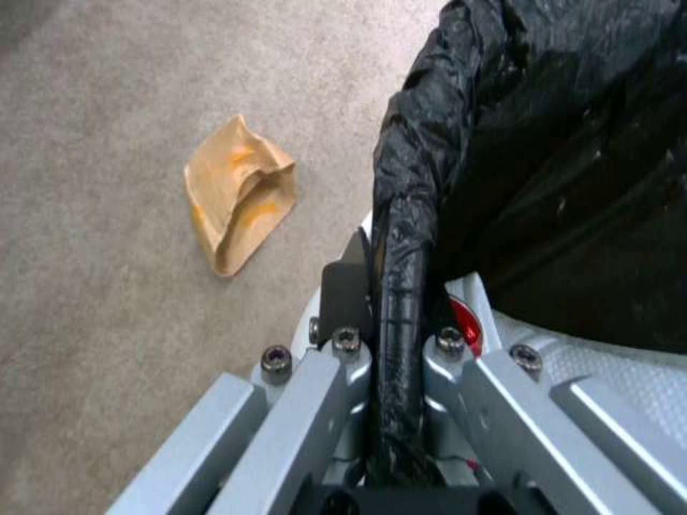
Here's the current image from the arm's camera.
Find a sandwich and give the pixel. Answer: not found
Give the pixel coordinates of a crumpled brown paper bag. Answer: (240, 193)
